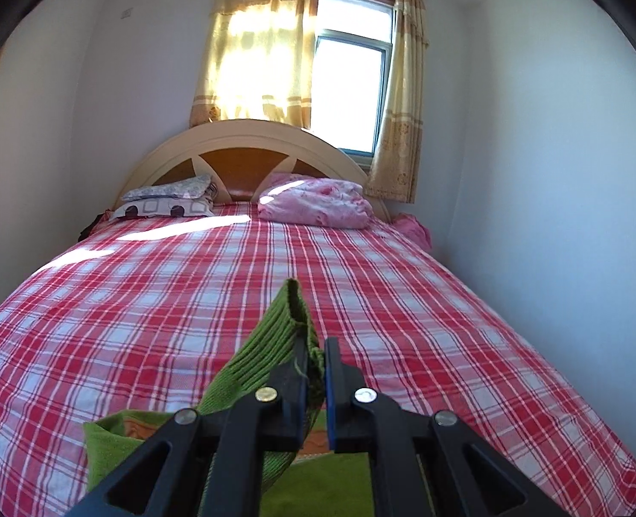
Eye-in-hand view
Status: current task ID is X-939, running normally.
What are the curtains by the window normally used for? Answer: They are normally used to block light and give privacy.
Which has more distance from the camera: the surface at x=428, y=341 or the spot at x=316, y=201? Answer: The spot at x=316, y=201 is the more distant one.
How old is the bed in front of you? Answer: I can't tell the bed's age from a photo.
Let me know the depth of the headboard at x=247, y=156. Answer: Looks like 1.49 metres.
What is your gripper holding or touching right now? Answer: My gripper is holding a piece of green ribbed knitted fabric.
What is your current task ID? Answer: My current task ID is X-939.
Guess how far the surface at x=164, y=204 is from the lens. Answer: 1.19 metres from the camera.
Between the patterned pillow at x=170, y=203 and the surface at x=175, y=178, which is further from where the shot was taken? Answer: The more distant is the surface at x=175, y=178.
